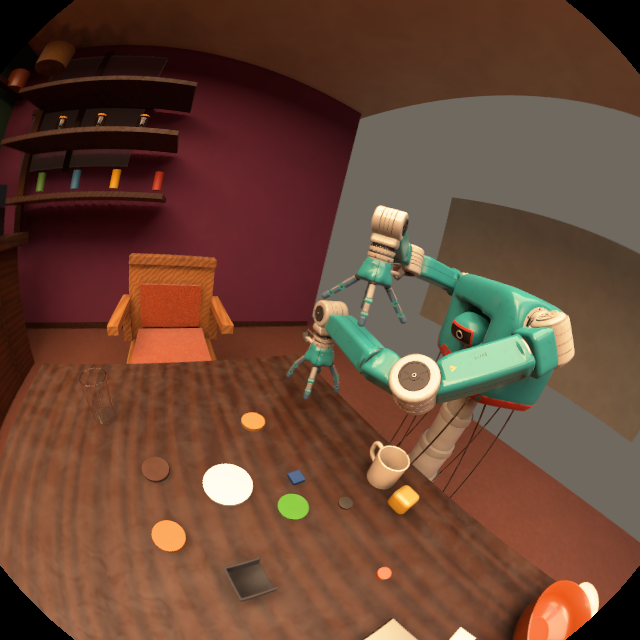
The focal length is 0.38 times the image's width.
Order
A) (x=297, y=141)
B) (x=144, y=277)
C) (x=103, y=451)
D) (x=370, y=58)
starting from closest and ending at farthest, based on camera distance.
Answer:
(x=103, y=451) → (x=144, y=277) → (x=370, y=58) → (x=297, y=141)

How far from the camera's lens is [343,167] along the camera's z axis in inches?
107.30

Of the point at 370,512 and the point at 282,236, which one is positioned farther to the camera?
the point at 282,236

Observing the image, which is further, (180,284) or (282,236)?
(282,236)

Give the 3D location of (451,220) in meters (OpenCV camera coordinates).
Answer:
(3.290, -2.489, 5.117)

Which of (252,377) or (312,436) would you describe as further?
(252,377)

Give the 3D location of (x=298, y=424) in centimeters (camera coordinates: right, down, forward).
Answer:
(-5.7, 27.6, 60.0)

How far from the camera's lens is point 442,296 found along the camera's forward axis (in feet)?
18.00

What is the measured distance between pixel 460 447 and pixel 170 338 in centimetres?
231.5

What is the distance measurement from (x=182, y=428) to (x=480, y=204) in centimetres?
643.0

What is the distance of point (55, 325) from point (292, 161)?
3.31 m

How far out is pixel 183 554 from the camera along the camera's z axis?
211 millimetres

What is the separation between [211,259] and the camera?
1.37m

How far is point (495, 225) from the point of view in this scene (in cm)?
418.6

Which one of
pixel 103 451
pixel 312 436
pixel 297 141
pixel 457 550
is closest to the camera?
pixel 457 550

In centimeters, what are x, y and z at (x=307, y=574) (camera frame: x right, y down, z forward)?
(-2.0, 41.3, 23.8)

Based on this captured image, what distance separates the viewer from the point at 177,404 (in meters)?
0.54

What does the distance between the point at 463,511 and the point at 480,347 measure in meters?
0.41

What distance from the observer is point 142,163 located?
1.55 meters

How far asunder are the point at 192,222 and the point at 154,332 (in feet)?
4.56

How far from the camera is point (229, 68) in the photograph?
4.769ft

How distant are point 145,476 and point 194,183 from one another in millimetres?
2506

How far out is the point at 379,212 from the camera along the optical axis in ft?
1.53
